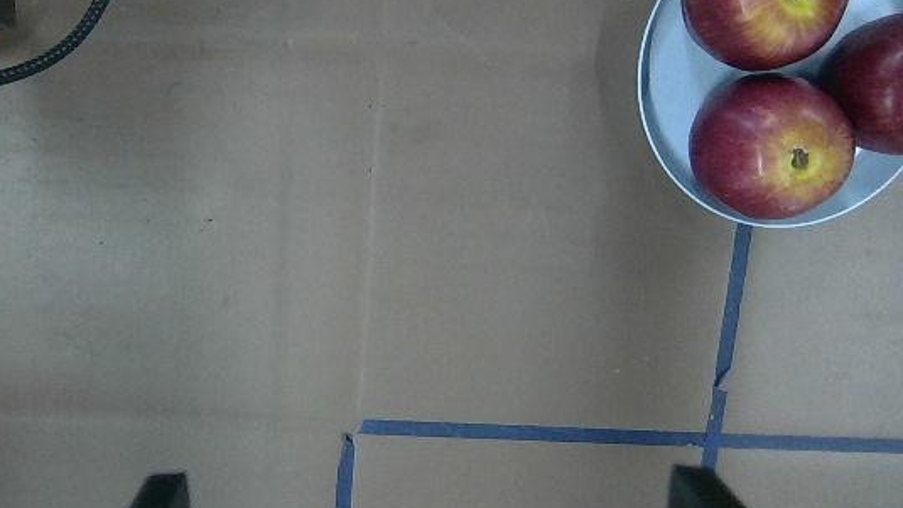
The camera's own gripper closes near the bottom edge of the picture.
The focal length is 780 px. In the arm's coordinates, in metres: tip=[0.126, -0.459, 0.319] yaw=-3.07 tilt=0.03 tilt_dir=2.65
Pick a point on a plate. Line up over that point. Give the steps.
Plate: at (654, 54)
Spot straight below the gripper: (373, 244)
Error right in the picture ≈ 0.165 m
Error up in the picture ≈ 0.110 m
Picture right, in the arm's axes = (cos(yaw), sin(yaw)) = (cos(-3.07), sin(-3.07)) = (-0.997, -0.072)
Picture up, in the arm's axes = (-sin(yaw), cos(yaw)) = (0.072, -0.997)
Move = error right * picture right + error up * picture up = 0.165 * (-0.997, -0.072) + 0.110 * (0.072, -0.997) = (-0.157, -0.122) m
Target = tip + move = (0.126, -0.459) + (-0.157, -0.122) = (-0.031, -0.581) m
Length of the move = sqrt((-0.157)^2 + (-0.122)^2) = 0.199 m
Lined up before moving (within 0.02 m)? 0.199 >= 0.02, so no
